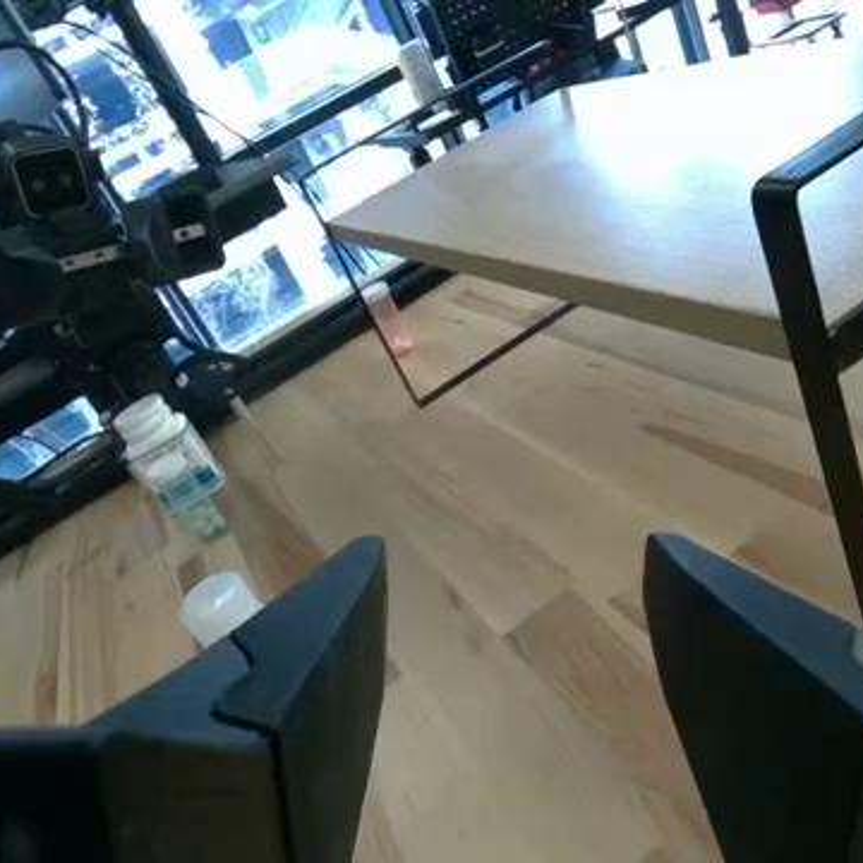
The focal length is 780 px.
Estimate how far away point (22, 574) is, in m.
0.635
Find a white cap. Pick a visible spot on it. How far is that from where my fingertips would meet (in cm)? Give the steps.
Where the fingertips would meet: at (530, 565), depth ~ 10.9 cm
White cap: at (224, 600), depth ~ 35.1 cm
Forward = object depth - fingertip depth = 35.1 - 10.9 = 24.2 cm
Right of the fingertips ~ -11.5 cm
Down from the fingertips ~ 5.7 cm
Straight-line distance = sqrt(forward**2 + right**2 + down**2) = sqrt(24.2**2 + (-11.5)**2 + 5.7**2) = 27.4 cm
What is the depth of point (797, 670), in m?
0.067
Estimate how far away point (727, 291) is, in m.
0.194
